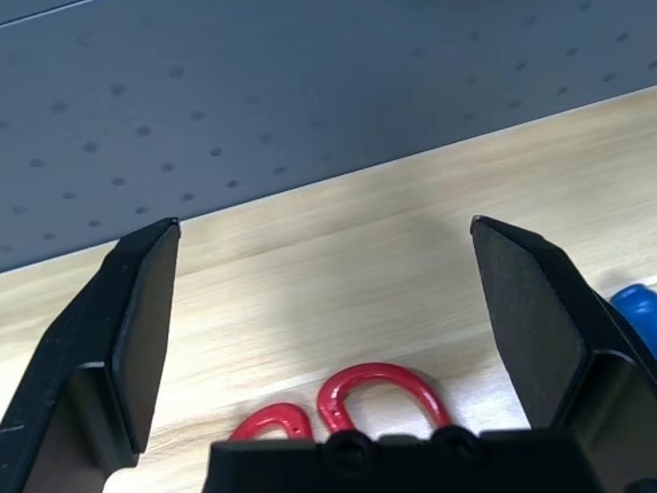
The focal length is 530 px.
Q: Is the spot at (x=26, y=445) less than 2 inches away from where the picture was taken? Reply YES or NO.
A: NO
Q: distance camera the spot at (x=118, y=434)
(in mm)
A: 87 millimetres
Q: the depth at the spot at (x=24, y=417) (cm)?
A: 7.0 centimetres
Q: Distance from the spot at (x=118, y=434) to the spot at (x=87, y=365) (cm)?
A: 1.7 centimetres
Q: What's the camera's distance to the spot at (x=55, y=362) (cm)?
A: 7.8 centimetres
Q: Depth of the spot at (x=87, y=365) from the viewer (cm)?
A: 7.8 centimetres
